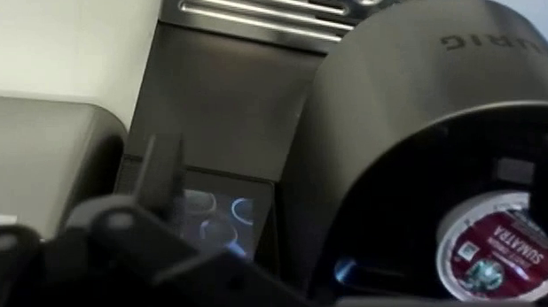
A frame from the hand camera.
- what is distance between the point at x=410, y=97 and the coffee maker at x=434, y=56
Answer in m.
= 0.024
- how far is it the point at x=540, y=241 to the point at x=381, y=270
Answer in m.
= 0.056
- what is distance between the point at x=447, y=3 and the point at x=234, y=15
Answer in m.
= 0.214
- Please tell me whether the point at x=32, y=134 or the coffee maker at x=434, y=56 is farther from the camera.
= point at x=32, y=134
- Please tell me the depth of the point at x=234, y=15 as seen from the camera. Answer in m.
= 0.456
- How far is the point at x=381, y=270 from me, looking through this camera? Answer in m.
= 0.253
